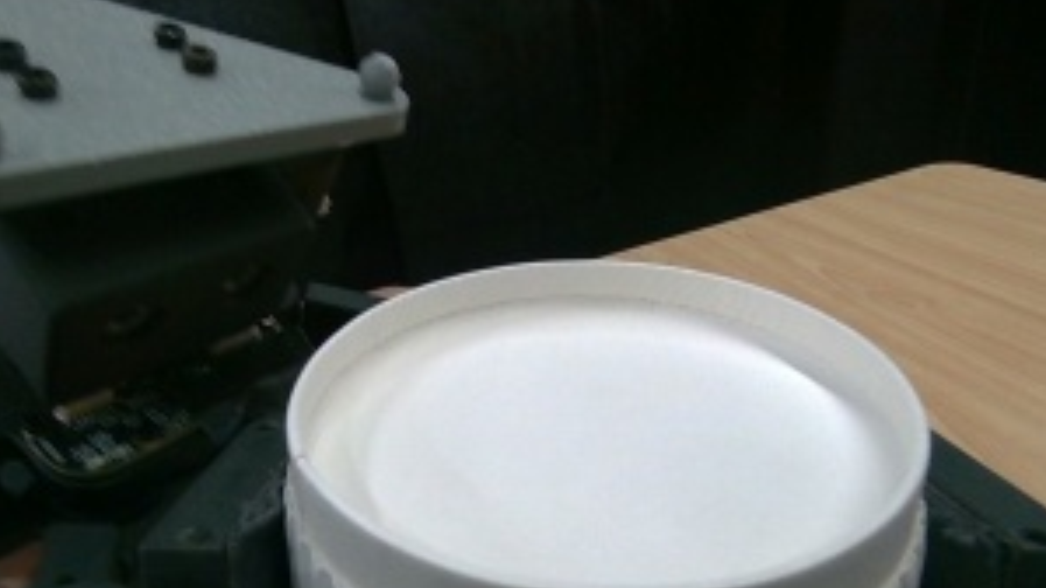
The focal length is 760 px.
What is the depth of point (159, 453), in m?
0.123
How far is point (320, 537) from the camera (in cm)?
6.4
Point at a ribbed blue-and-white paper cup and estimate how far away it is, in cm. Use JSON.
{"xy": [610, 446], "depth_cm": 7.3}
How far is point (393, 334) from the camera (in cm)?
8.8
